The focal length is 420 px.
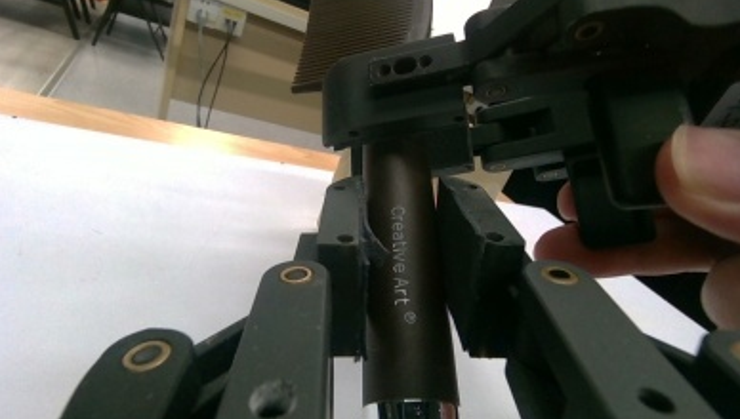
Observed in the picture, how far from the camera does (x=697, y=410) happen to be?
47mm

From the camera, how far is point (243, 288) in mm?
226

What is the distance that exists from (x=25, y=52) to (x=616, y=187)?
291.8cm

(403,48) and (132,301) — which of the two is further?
(132,301)

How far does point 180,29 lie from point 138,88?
3.865ft

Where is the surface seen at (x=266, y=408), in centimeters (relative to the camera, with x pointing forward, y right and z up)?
(4.9, -1.2, -2.4)

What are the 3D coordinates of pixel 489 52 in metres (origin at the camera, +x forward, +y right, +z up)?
(0.091, 0.026, 0.034)

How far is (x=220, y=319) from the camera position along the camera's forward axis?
201 mm

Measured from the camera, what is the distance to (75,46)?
2.498m

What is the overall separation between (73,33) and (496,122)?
3.395 m

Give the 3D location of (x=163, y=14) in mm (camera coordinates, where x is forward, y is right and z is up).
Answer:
(3024, -1546, 1461)

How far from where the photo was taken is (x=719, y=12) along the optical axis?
7.6 centimetres

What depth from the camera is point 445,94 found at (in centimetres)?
10.0

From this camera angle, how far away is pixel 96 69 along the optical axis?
2.299 meters

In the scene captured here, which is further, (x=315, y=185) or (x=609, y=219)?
(x=315, y=185)

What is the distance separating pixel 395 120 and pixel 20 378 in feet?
0.522

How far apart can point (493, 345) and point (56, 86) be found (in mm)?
2458

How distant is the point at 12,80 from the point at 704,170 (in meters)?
2.470

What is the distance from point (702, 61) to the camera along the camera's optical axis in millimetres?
89

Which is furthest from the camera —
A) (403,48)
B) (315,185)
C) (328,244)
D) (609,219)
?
(315,185)

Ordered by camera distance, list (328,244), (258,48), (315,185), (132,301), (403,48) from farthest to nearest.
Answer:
(258,48), (315,185), (132,301), (403,48), (328,244)

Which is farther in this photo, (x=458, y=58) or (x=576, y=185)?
(x=576, y=185)

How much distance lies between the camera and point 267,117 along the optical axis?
155.9 cm
